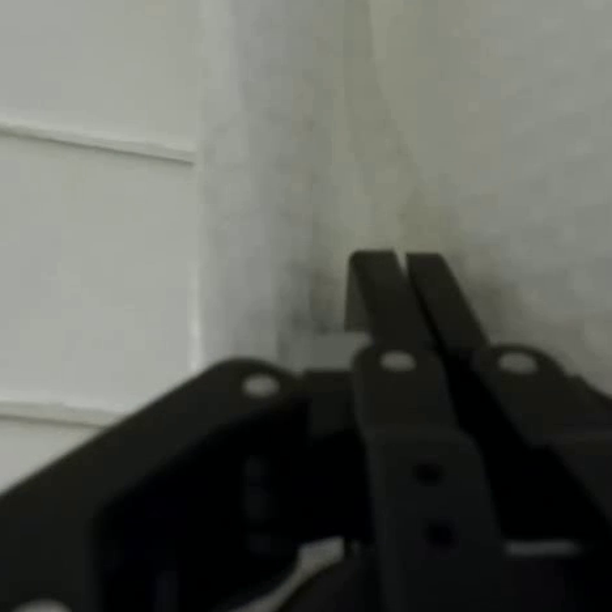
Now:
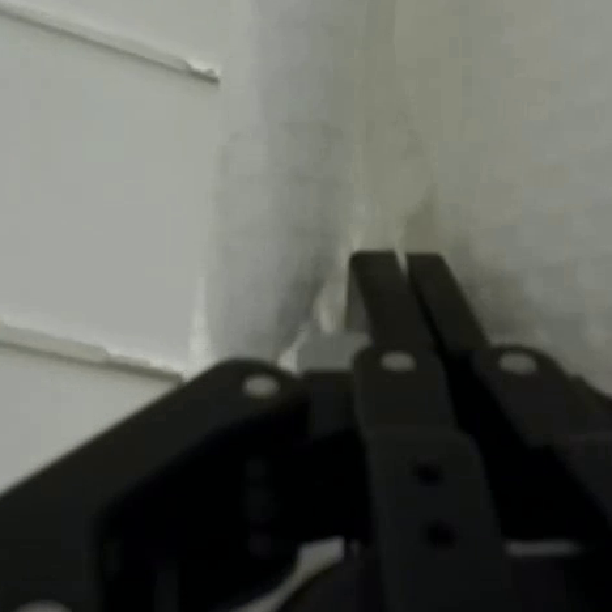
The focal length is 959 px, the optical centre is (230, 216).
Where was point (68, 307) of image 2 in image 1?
[116, 382]
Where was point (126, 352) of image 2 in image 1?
hidden
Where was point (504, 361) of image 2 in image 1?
on the gripper
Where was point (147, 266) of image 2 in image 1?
[180, 337]
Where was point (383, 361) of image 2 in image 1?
on the gripper
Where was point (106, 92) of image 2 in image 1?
[129, 192]
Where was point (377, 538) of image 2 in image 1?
on the gripper
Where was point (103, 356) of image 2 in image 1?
hidden
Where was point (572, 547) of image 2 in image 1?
on the gripper
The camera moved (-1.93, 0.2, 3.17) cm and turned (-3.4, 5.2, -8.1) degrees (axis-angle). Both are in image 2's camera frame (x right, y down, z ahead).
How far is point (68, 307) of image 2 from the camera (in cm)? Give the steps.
In image 1: (116, 382)
Lens distortion: small
Without the rotation = (116, 382) rotated by (3.4, -5.2, 8.1) degrees = (9, 302)
Disparity in x = 9 - 68 = -59 px
Pixels from centre = 9 - 230 = -221 px
Depth = (focal length * move right - pixels from centre * move ahead) / disparity = (959 * (-1.93) - (-221) * 3.17) / (-59) = (-1850.87 - (-700.57)) / (-59) = -1150.3 / (-59) = 19.5 cm
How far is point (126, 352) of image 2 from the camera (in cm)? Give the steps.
In image 1: hidden, so can't triangulate
Estimated depth: about 19.7 cm
